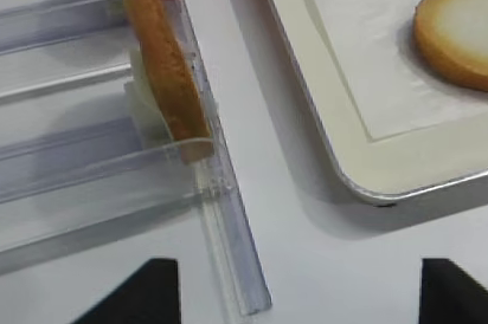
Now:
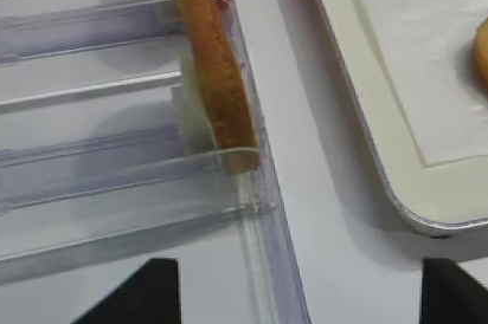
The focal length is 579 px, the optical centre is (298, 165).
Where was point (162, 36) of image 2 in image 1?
[112, 28]
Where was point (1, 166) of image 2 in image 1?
out of view
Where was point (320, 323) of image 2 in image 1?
[278, 293]
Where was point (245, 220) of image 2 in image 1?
[204, 203]
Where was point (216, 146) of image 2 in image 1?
[170, 137]
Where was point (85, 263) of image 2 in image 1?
[52, 255]
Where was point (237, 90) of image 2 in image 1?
[186, 86]
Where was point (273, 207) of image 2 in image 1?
[229, 190]
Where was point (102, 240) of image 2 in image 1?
[67, 233]
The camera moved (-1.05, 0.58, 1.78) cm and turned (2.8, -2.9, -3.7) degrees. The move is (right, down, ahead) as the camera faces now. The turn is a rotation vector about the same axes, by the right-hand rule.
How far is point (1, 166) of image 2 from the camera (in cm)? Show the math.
Match in image 1: out of view, so can't triangulate
Estimated depth ≈ 33.8 cm
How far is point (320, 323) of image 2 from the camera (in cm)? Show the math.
Match in image 1: (278, 293)
Lens distortion: small
With the camera's turn undone = (278, 293) rotated by (-2.8, 2.9, 3.7) degrees = (298, 322)
Disparity in x = 298 - 320 = -22 px
Pixels from centre = 298 - 298 = 0 px
Depth = (focal length * move right - pixels from centre * move ahead) / disparity = (579 * (-1.05) - 0 * 1.78) / (-22) = (-607.95 - 0) / (-22) = -607.95 / (-22) = 27.6 cm
